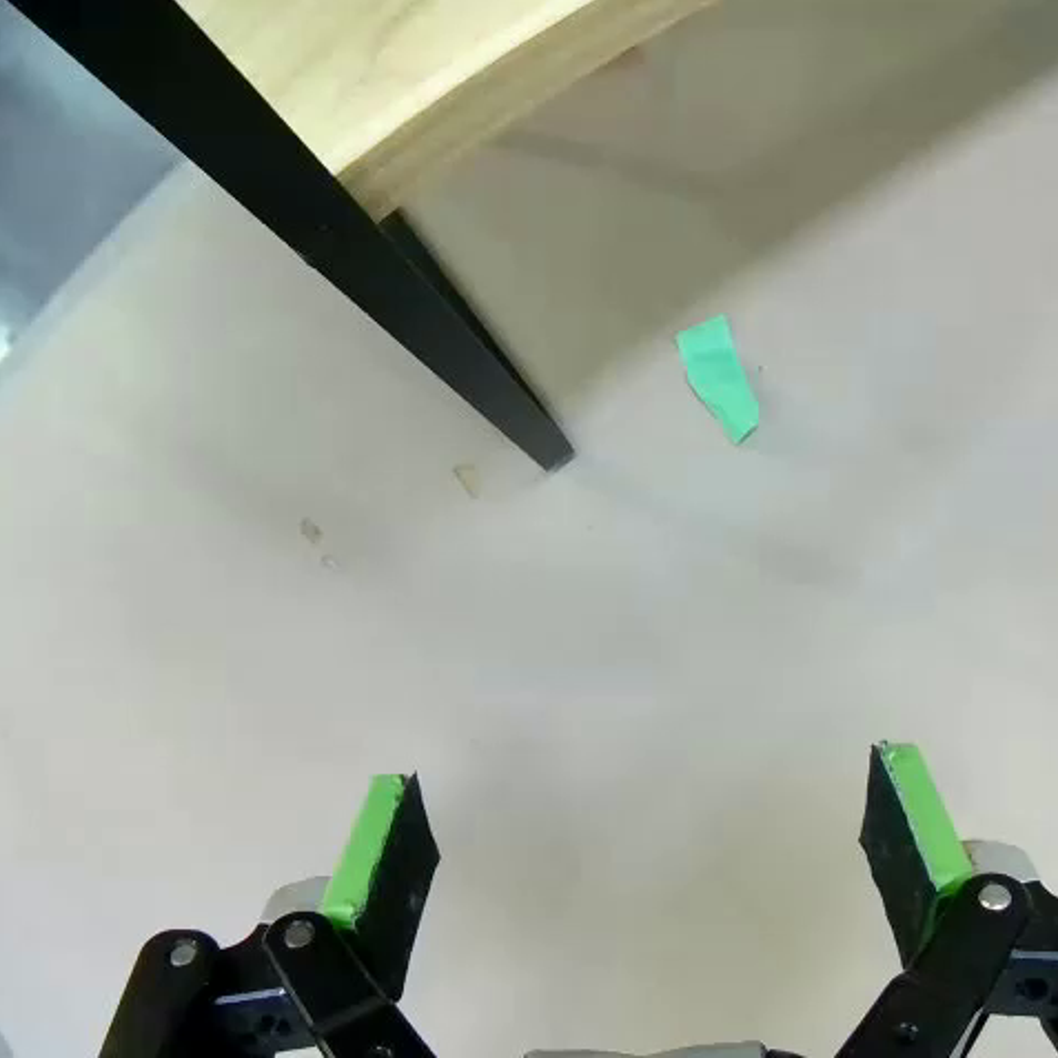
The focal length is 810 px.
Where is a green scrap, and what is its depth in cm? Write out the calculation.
Position in the image: (715, 378)
Edges: (693, 392), (747, 372)
Span in pixels = √((747 - 693)² + (392 - 372)²) = 58 px
Actual span ≈ 1.8 cm
Distance = focal length × actual span / span in pixels = 810 × 1.8 / 58 = 25.1 cm
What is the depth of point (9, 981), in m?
0.272
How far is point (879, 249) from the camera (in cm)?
24.2
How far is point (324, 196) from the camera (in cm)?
9.5
